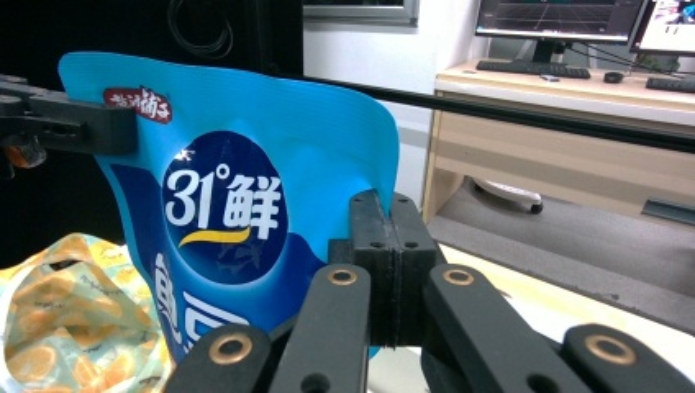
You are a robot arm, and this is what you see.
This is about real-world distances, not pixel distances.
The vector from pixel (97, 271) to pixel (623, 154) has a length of 149 centimeters.
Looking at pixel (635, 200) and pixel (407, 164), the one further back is pixel (407, 164).
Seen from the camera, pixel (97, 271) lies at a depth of 41 centimeters.
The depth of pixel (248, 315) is 17 centimeters.
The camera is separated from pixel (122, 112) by 17 centimeters.
